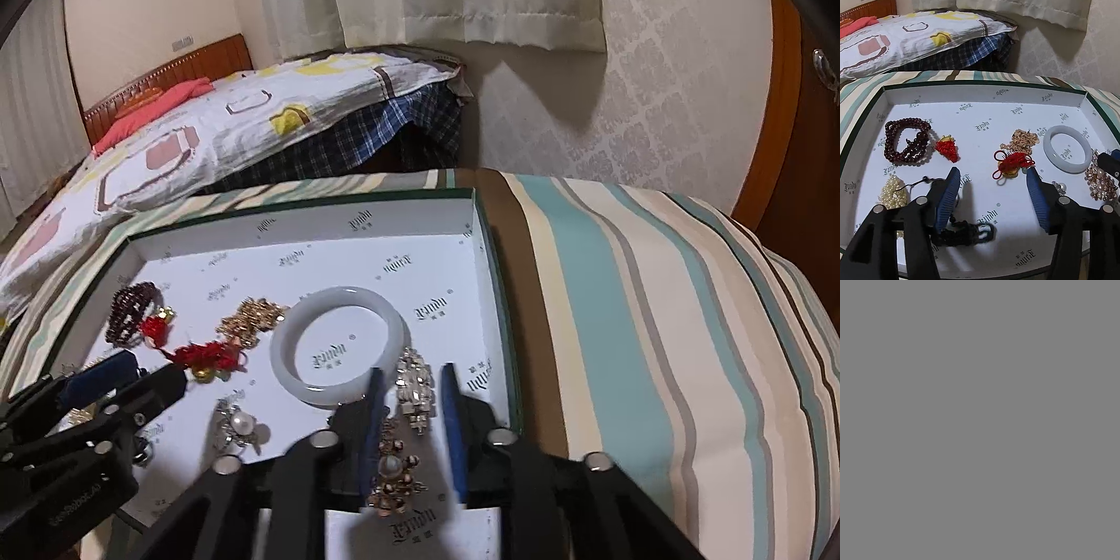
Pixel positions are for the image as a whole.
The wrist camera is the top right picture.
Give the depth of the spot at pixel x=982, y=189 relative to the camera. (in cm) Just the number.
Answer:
13.7
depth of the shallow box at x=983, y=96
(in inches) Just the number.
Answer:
8.3
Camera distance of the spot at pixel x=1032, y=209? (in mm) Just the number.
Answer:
124
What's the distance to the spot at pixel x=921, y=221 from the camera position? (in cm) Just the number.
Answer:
6.4
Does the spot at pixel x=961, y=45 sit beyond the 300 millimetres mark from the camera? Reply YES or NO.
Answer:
YES.
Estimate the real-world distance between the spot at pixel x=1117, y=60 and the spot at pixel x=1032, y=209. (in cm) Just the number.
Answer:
76.4
